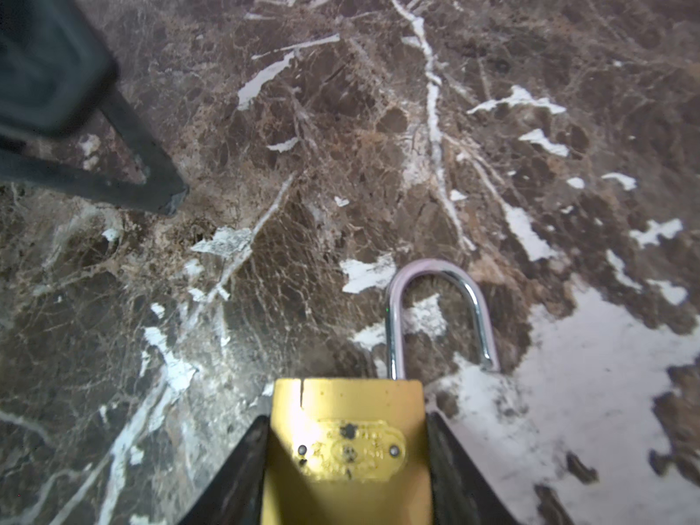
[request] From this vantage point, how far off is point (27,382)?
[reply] Its depth is about 0.118 m.
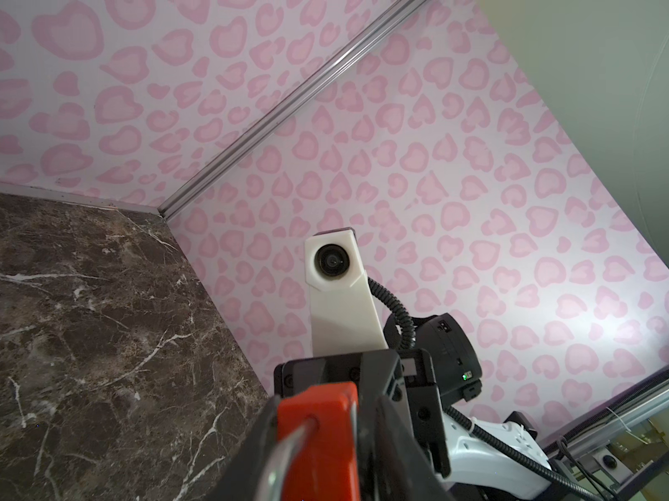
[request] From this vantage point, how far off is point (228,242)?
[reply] Its depth is about 0.779 m.
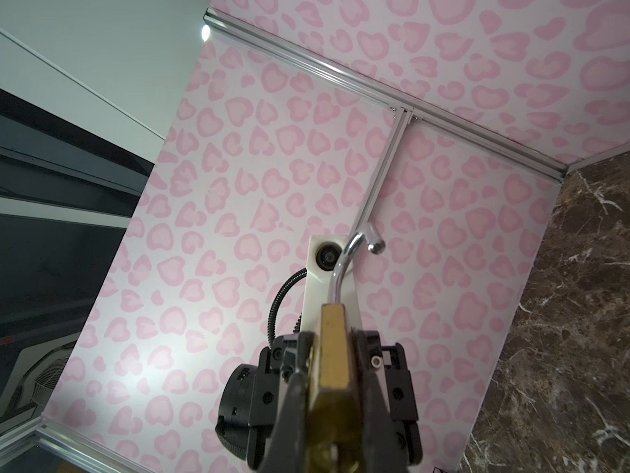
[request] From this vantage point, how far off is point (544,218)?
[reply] Its depth is about 0.624 m.
